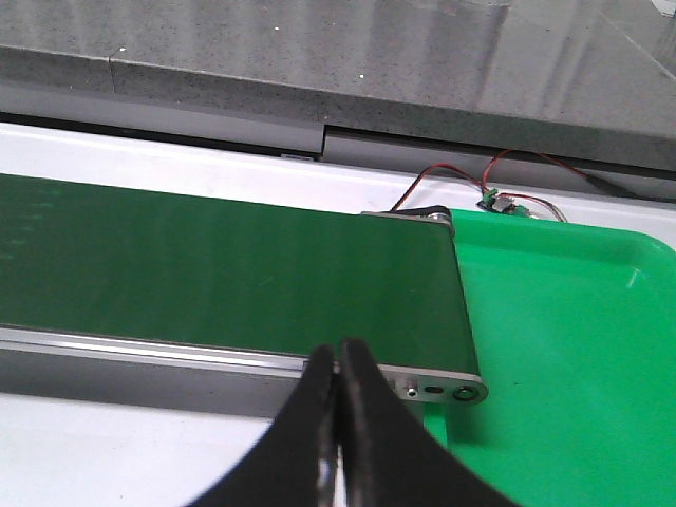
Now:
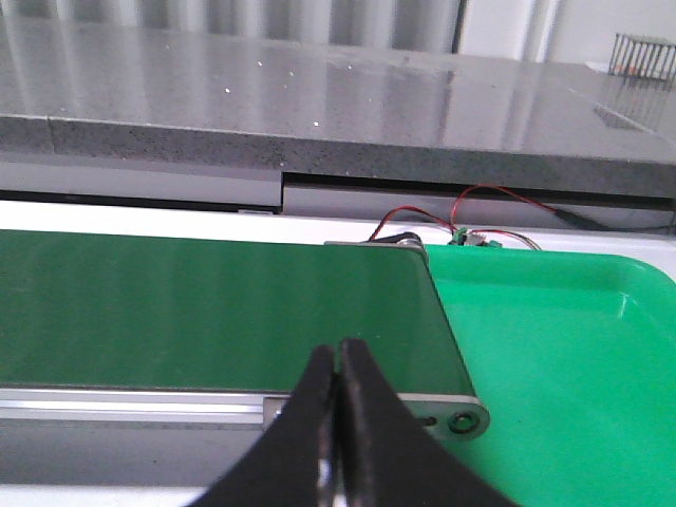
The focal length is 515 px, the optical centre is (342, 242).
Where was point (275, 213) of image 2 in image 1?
[315, 160]
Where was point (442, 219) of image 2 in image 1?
[474, 178]
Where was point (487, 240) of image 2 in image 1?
[515, 203]
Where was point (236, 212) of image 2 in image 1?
[278, 157]
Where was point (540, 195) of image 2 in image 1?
[574, 161]
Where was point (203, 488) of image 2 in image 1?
[250, 415]
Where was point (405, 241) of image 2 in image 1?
[435, 215]
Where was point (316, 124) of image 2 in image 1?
[361, 76]
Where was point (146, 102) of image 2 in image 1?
[198, 42]
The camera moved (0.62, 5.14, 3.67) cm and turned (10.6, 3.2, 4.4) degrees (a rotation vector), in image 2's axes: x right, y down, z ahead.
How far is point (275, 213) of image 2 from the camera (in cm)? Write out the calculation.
Match in image 1: (315, 160)
Lens distortion: small
Corrected for the turn = (315, 160) rotated by (-10.6, -3.2, -4.4) degrees = (284, 259)
Parallax in y = 259 − 213 = 46 px
Pixels from centre = 259 − 242 = 17 px
Depth = (focal length × move down − pixels from centre × move ahead) / parallax = (515 × 5.14 − 17 × 3.67) / 46 = (2647.1 − 62.39) / 46 = 2584.71 / 46 = 56.2 cm
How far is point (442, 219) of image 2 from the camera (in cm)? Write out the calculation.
Match in image 1: (474, 178)
Lens distortion: small
Corrected for the turn = (474, 178) rotated by (-10.6, -3.2, -4.4) degrees = (441, 265)
Parallax in y = 265 − 219 = 46 px
Pixels from centre = 265 − 242 = 23 px
Depth = (focal length × move down − pixels from centre × move ahead) / parallax = (515 × 5.14 − 23 × 3.67) / 46 = (2647.1 − 84.41) / 46 = 2562.69 / 46 = 55.7 cm
